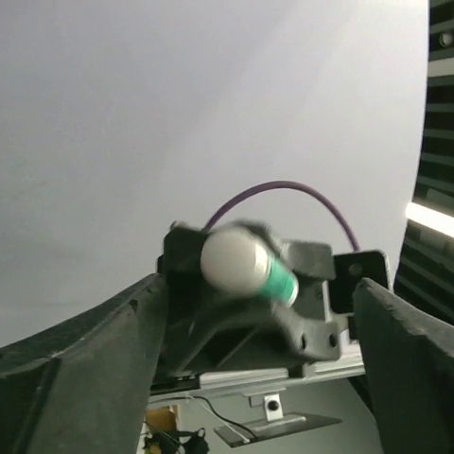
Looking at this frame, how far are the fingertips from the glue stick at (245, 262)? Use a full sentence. The Euclidean distance from the gripper fingertips to the glue stick at (245, 262) is 13 mm.
